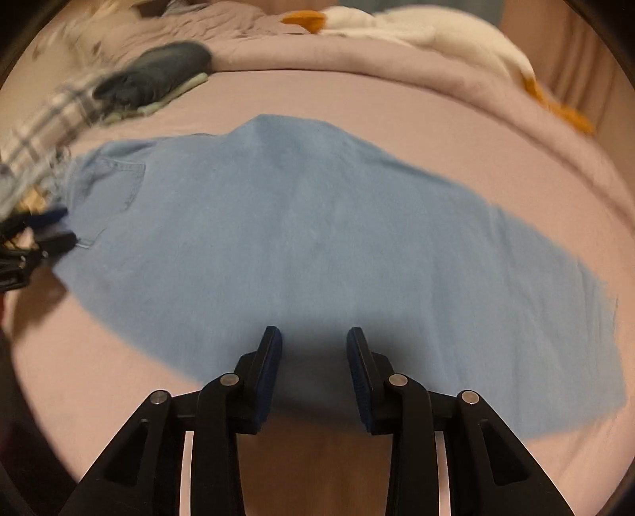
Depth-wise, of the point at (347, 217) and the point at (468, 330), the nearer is the point at (468, 330).
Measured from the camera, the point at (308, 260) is 14.9 cm away.
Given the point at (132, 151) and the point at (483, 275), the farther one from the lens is the point at (132, 151).
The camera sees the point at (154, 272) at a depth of 14.2 cm.
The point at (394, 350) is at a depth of 12.3 cm.
